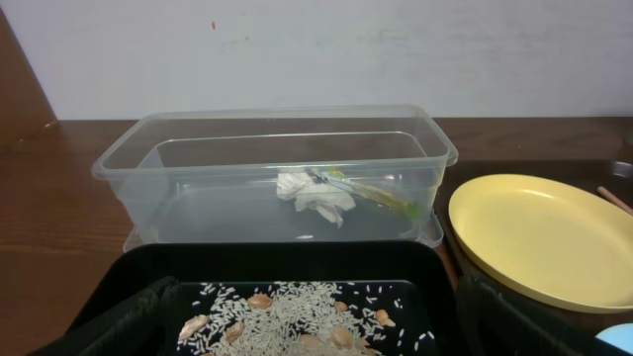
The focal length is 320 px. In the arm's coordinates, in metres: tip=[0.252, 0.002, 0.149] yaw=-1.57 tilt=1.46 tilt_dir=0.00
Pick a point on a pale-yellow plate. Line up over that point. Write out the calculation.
Pale-yellow plate: at (546, 235)
Spot straight below the gripper: below the picture
Offset right in the picture ≈ 0.234 m
Offset up in the picture ≈ 0.184 m
Picture right, in the arm's axes = (cos(yaw), sin(yaw)) = (cos(-1.57), sin(-1.57)) = (0.001, -1.000)
Picture up, in the arm's axes = (-sin(yaw), cos(yaw)) = (1.000, 0.001)
Move = offset right × picture right + offset up × picture up = 0.234 × (0.001, -1.000) + 0.184 × (1.000, 0.001) = (0.184, -0.234) m
Target = tip + move = (0.252, 0.002) + (0.184, -0.234) = (0.436, -0.232) m
Length of the move = √(0.184² + (-0.234)²) = 0.298 m
Lined up before the move (within 0.02 m)? 0.298 ≥ 0.02, so no
